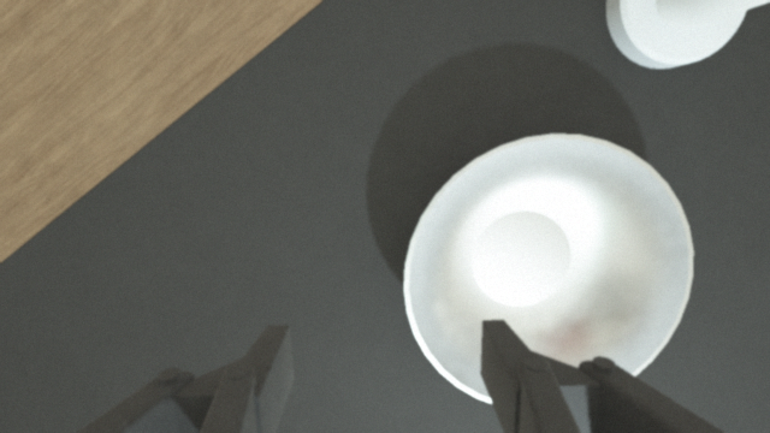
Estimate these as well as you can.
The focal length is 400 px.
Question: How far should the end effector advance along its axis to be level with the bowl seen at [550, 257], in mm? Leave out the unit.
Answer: 199

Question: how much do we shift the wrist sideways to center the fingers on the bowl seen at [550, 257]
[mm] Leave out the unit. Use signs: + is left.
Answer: -135

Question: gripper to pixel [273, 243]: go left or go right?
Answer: left

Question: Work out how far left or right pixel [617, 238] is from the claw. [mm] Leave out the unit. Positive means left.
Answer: -179

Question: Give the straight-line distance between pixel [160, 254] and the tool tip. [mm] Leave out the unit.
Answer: 271

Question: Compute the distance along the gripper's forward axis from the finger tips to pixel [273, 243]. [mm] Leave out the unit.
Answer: 202

